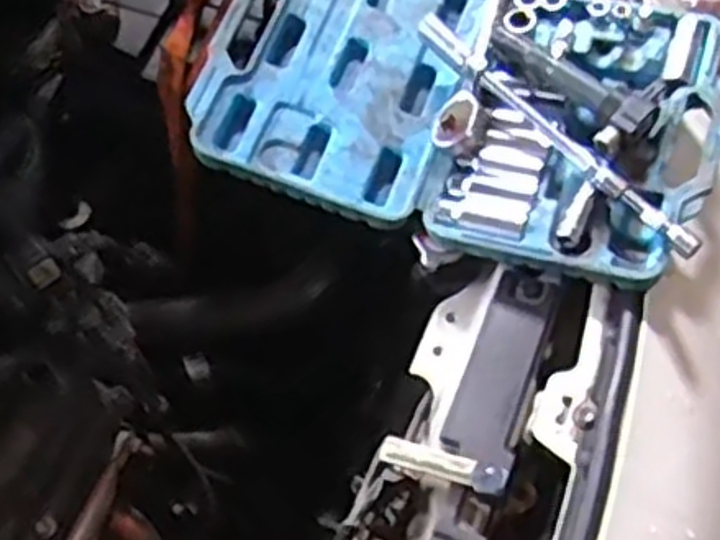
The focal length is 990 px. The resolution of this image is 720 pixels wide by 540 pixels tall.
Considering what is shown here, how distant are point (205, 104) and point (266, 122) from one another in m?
0.047

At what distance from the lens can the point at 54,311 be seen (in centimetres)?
76.3

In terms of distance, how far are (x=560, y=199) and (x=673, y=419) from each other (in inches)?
6.92

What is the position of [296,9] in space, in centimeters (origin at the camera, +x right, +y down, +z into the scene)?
(-5.1, -20.9, 80.6)

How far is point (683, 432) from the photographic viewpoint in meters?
0.673

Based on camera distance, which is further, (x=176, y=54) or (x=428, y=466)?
(x=176, y=54)

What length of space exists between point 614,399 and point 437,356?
13.4 centimetres

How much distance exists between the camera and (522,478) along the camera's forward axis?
688mm

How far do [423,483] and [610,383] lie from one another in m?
0.141

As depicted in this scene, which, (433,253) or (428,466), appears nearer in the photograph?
(428,466)

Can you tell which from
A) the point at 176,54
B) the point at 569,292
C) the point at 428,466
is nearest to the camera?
the point at 428,466

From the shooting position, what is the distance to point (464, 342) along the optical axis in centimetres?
71.3

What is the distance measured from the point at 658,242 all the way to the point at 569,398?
0.128 m

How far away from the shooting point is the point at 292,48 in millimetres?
794

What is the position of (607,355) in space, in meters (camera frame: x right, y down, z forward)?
(0.169, 0.058, 0.670)

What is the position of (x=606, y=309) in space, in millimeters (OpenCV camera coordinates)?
(173, 28, 694)

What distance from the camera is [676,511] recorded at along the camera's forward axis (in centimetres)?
64.3

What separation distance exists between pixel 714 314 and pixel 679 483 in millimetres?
144

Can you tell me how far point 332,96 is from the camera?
774 mm

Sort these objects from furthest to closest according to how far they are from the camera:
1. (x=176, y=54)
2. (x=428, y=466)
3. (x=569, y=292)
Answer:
(x=176, y=54) → (x=569, y=292) → (x=428, y=466)

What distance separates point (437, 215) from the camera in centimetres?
73.1

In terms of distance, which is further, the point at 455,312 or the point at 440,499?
the point at 455,312

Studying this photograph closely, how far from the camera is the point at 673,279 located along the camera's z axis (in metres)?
0.710
